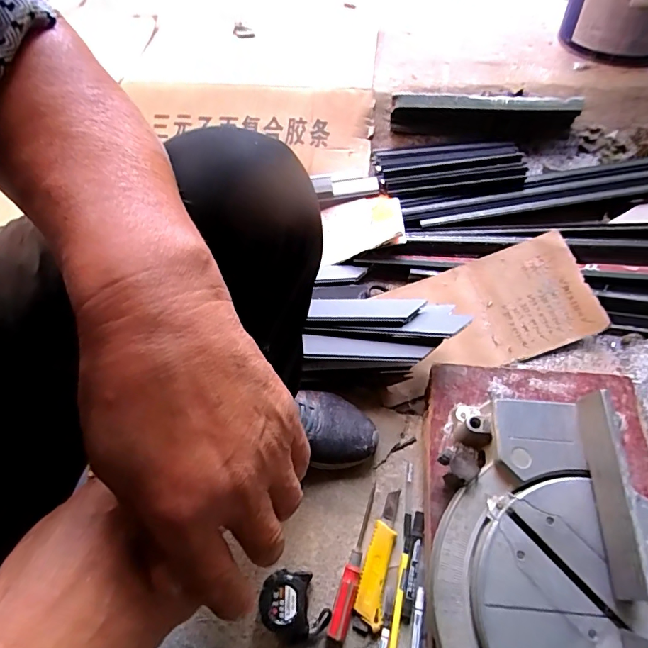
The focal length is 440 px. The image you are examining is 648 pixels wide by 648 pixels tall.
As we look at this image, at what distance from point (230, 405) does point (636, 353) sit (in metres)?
0.754

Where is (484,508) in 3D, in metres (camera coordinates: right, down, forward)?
(0.203, 0.234, 0.552)

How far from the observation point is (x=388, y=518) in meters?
0.622

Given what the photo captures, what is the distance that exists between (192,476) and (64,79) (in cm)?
22.8

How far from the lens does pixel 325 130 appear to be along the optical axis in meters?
0.924

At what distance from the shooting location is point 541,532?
1.700ft

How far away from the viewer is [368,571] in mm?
585

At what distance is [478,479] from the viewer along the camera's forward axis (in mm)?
563

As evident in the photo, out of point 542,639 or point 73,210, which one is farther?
point 542,639

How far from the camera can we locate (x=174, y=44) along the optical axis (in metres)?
1.699

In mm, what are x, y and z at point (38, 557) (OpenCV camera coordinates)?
(-130, 107, 199)

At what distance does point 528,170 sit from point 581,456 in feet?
1.829

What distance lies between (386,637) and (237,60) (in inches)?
77.03

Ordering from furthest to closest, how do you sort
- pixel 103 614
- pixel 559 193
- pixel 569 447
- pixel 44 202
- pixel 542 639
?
pixel 559 193 > pixel 569 447 > pixel 542 639 > pixel 44 202 > pixel 103 614

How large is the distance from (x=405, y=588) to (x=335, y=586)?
0.094 meters

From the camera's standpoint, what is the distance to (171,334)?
0.610 feet

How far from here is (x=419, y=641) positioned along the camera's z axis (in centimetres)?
55.8

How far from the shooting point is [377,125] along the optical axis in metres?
0.919

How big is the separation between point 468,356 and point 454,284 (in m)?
0.128

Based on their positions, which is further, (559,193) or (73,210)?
(559,193)

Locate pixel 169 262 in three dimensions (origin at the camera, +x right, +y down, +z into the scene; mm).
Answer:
(-69, -27, 194)

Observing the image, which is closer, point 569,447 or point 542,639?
point 542,639

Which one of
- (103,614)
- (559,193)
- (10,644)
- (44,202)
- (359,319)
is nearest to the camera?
(10,644)
